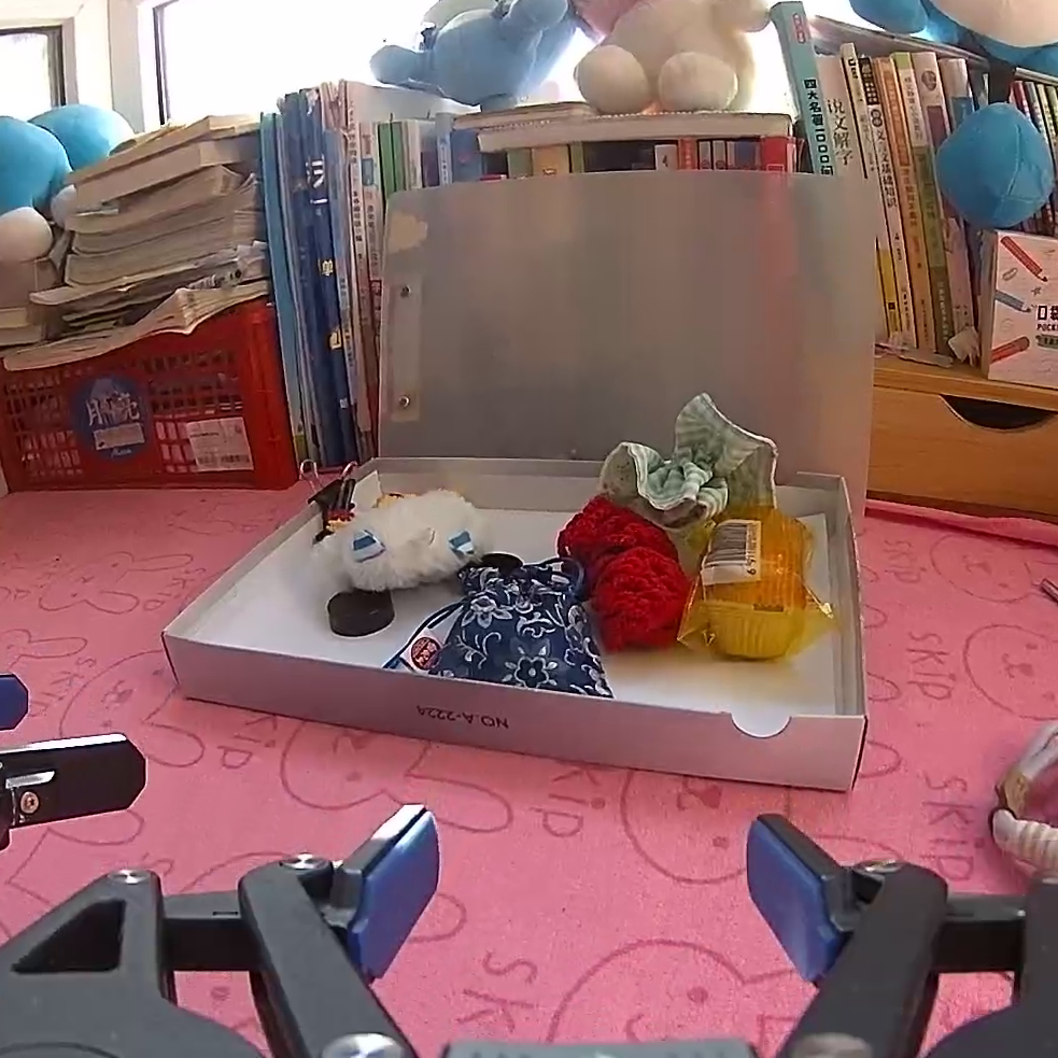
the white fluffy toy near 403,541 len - 8.4 centimetres
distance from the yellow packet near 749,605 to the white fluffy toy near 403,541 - 16.6 centimetres
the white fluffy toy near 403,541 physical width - 4.6 centimetres
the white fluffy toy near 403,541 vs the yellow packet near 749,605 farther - the white fluffy toy
